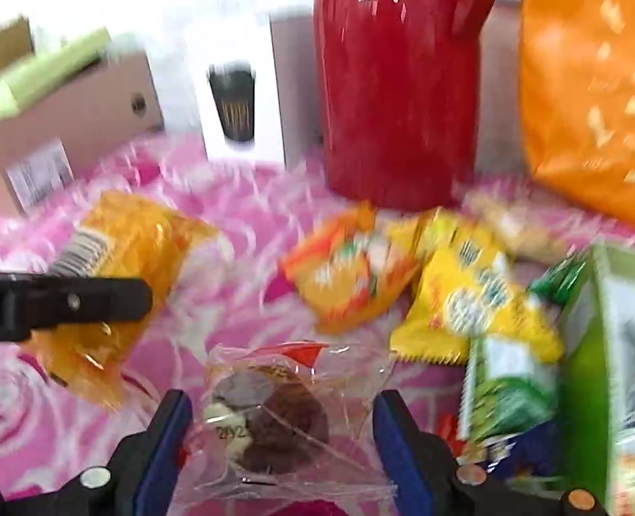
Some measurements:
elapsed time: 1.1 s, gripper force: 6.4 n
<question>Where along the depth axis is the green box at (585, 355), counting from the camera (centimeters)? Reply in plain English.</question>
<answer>From the lens, the green box at (585, 355) is about 15.1 cm away.</answer>
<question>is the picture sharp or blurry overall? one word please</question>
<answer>blurry</answer>
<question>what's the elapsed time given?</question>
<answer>the elapsed time is 1.1 s.</answer>
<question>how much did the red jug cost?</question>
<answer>i can't tell its price from a photo.</answer>
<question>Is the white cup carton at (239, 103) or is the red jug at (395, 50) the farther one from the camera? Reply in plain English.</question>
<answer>Between the white cup carton at (239, 103) and the red jug at (395, 50), the more distant from the lens is the white cup carton.</answer>
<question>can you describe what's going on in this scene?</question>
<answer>a gripper with dark jaws is around a clear-wrapped round brown snack, over a table with a pink and white swirly cloth. other colorful snack packets are scattered around, and another black gripper part is by an orange packet on the left. a red jug, some boxes and a big orange bag sit toward the back.</answer>
